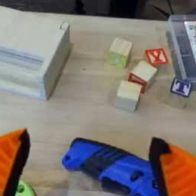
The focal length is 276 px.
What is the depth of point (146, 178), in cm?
31.2
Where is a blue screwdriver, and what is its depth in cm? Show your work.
Location: (114, 169)
Edge pixels: (109, 191), (126, 151)
Size in the image = √((126 - 109)² + (191 - 151)²) = 43 px
Physical size ≈ 5.2 cm
Distance from the camera = focal length · physical size / size in the image = 276 · 5.2 / 43 = 33.4 cm
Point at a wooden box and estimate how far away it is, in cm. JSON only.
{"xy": [1, 48], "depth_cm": 38.5}
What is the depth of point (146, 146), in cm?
37.7
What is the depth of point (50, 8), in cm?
179.4
